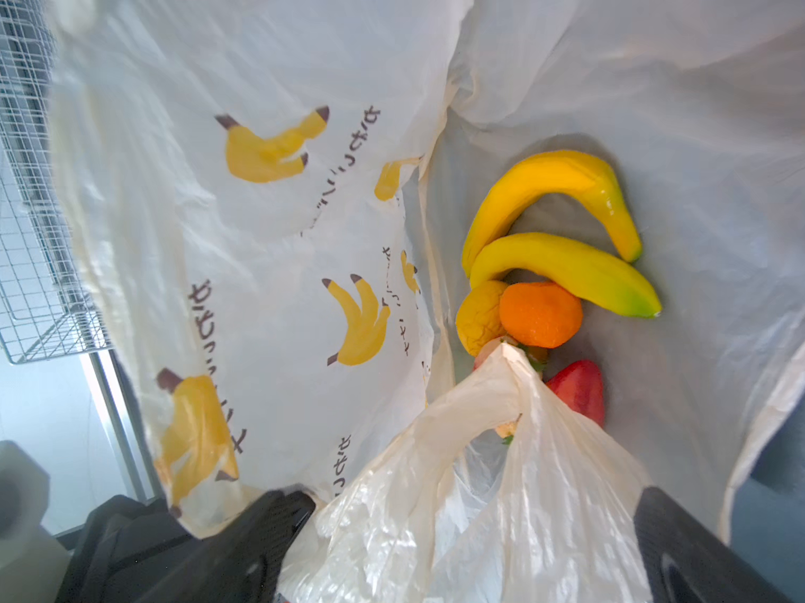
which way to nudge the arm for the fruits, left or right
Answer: I'd say right.
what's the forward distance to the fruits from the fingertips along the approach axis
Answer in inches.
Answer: Estimated 6.9 inches.
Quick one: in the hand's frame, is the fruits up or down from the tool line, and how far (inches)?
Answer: I'd say 0.2 inches up.
